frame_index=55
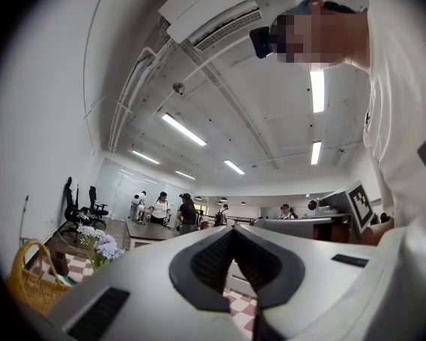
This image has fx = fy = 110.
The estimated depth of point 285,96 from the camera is 1.70 m.
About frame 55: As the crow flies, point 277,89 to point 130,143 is 5.46 m.
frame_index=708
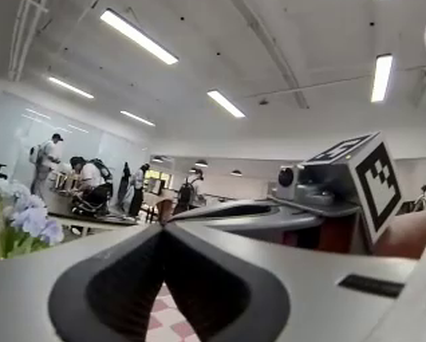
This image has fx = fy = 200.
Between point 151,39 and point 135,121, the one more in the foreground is point 151,39.
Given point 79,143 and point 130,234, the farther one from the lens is point 79,143.
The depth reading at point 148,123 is 5.80 m.
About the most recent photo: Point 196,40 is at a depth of 2.93 m.
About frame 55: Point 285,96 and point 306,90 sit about 0.43 m from each other.
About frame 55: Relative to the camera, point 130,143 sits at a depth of 4.38 m.
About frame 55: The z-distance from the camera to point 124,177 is 4.08 m.
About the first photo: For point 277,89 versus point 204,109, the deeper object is point 204,109.
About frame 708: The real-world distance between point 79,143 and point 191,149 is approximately 3.02 m.
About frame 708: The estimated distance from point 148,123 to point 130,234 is 6.18 m.
